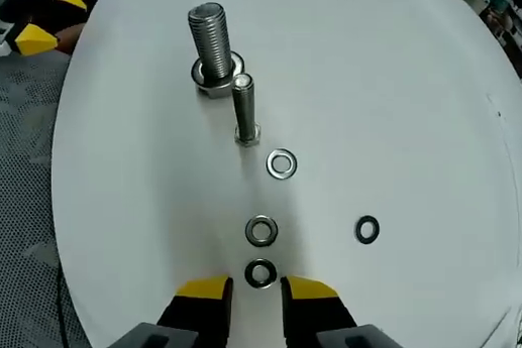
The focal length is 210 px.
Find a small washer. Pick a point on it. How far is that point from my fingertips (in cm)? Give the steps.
Where the fingertips would meet: at (265, 270), depth: about 12.8 cm
Small washer: at (258, 263), depth: about 12.3 cm
Ahead = object depth - fingertip depth = 12.3 - 12.8 = -0.5 cm
Right of the fingertips: about -0.5 cm
Down from the fingertips: about -0.7 cm
Total distance = sqrt(ahead^2 + right^2 + down^2) = sqrt((-0.5)^2 + (-0.5)^2 + (-0.7)^2) = 1.0 cm
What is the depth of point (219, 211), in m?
0.129
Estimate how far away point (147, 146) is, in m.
0.138
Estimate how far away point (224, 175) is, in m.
0.133
